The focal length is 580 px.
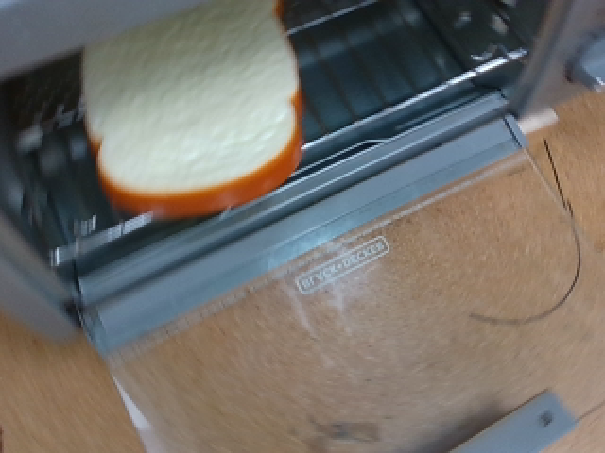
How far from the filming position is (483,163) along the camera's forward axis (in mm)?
364

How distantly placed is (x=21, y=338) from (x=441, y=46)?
1.095 feet

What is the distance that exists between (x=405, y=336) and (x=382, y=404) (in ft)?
0.153

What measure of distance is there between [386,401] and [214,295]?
13.2 cm

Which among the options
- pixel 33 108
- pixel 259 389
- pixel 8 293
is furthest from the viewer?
pixel 259 389

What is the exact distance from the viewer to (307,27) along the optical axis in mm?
381

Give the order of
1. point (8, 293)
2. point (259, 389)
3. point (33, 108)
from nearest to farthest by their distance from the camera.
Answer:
point (8, 293) → point (33, 108) → point (259, 389)

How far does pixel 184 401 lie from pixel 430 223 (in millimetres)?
207

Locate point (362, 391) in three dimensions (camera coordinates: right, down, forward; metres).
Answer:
(0.032, 0.106, 0.370)

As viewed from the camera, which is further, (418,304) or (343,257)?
(418,304)

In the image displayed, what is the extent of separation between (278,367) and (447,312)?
0.119 meters

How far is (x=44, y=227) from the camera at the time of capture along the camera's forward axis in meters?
0.279

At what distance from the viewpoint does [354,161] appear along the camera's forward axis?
34.1 centimetres

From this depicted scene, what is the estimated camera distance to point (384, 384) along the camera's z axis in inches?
14.65

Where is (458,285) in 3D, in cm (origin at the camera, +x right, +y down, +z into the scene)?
(10.1, 4.2, 40.0)

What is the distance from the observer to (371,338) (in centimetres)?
38.4

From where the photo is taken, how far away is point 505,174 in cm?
43.7

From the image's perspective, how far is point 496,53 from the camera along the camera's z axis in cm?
33.1

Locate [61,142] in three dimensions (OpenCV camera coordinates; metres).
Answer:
(-0.145, -0.048, 0.337)

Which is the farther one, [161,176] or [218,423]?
[218,423]

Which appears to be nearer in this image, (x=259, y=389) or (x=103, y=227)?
(x=103, y=227)

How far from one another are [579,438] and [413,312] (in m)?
0.126

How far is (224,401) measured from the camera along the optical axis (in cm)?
36.6
